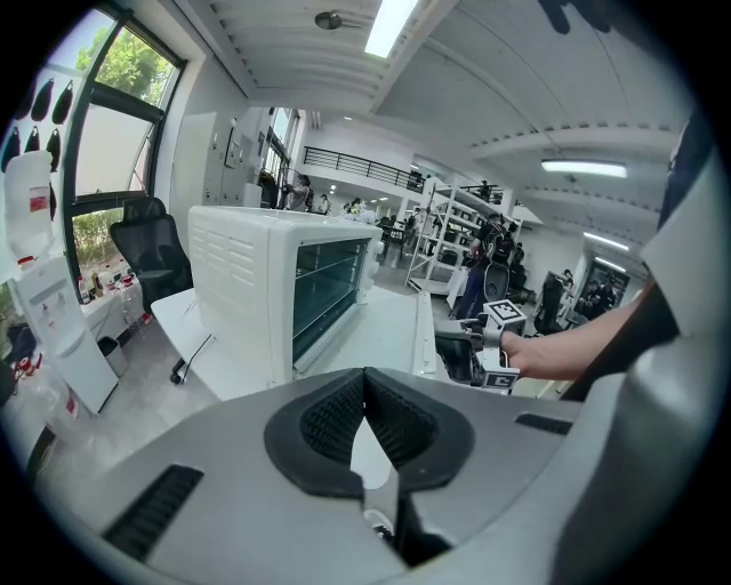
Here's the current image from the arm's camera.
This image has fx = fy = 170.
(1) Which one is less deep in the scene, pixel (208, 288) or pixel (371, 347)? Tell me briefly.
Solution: That's pixel (208, 288).
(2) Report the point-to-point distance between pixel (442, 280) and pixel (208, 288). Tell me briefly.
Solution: It comes to 156.2 inches.
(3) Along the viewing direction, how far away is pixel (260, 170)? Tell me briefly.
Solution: The camera is 120.4 inches from pixel (260, 170).
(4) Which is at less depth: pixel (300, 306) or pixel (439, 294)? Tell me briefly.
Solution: Pixel (300, 306), by the look of it.
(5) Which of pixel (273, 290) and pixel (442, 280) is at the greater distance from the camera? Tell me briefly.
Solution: That's pixel (442, 280).
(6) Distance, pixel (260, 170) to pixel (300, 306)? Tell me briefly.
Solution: Approximately 173.1 inches.
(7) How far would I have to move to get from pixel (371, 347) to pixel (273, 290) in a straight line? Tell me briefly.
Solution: About 12.1 inches, straight-line.
